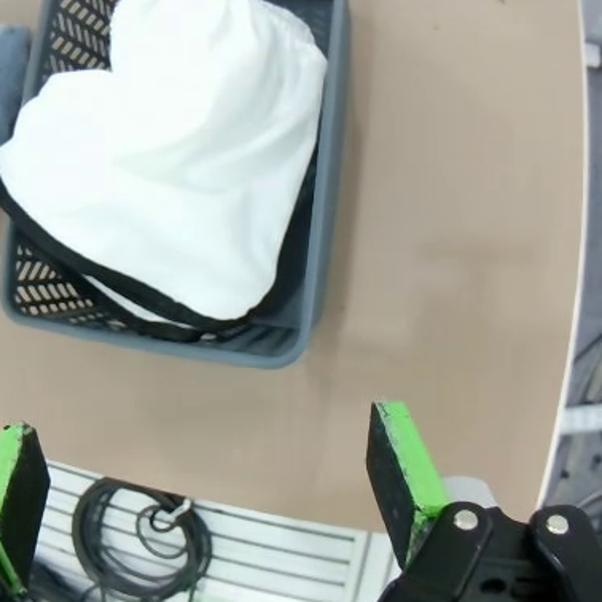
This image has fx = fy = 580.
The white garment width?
16.5 cm
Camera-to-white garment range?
33.3 cm
